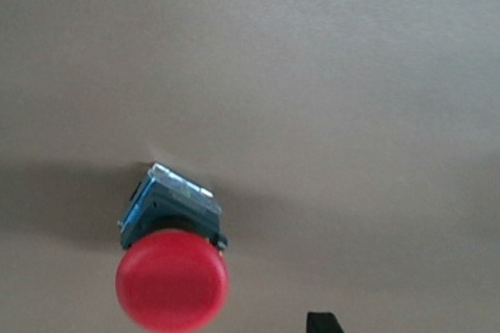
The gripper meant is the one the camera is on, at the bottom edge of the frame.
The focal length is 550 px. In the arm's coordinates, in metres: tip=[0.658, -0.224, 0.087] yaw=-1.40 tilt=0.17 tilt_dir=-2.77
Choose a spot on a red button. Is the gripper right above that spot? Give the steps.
Red button: pixel (172, 280)
Going straight down, the gripper lands at: (150, 284)
Error right in the image ≈ 0.007 m
Error up in the image ≈ 0.002 m
Image right, in the arm's axes = (cos(yaw), sin(yaw)) = (cos(-1.40), sin(-1.40)) = (0.170, -0.985)
Image up, in the arm's axes = (-sin(yaw), cos(yaw)) = (0.985, 0.170)
Move = error right × image right + error up × image up = 0.007 × (0.170, -0.985) + 0.002 × (0.985, 0.170) = (0.003, -0.007) m
New position = tip + move = (0.658, -0.224) + (0.003, -0.007) = (0.661, -0.231) m
Length of the move = √(0.003² + (-0.007)²) = 0.008 m
Lined up (within 0.02 m)? 0.008 < 0.02, so yes
